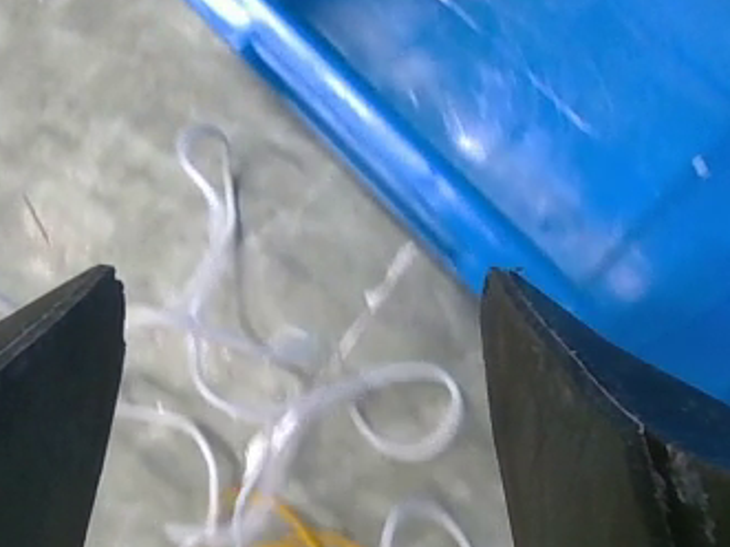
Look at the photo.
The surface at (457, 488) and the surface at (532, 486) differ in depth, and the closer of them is the surface at (532, 486).
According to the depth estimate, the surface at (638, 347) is 17.0 centimetres from the camera.
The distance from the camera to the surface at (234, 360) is 26.4 centimetres.
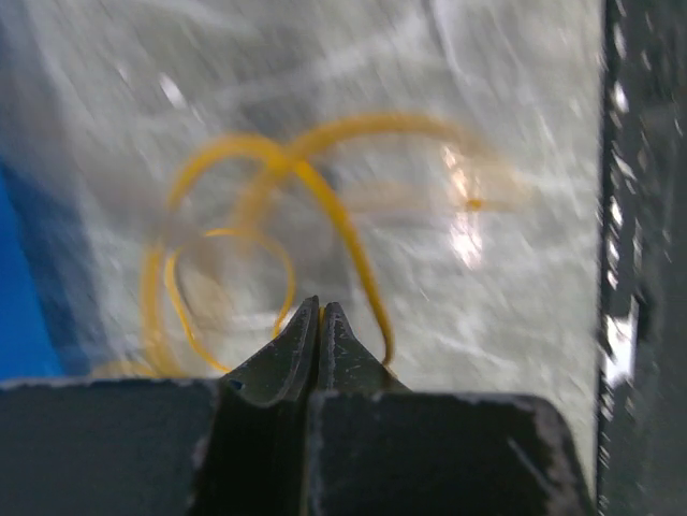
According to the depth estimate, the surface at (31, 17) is 12.7 centimetres from the camera.
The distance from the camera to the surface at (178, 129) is 13.8 centimetres.
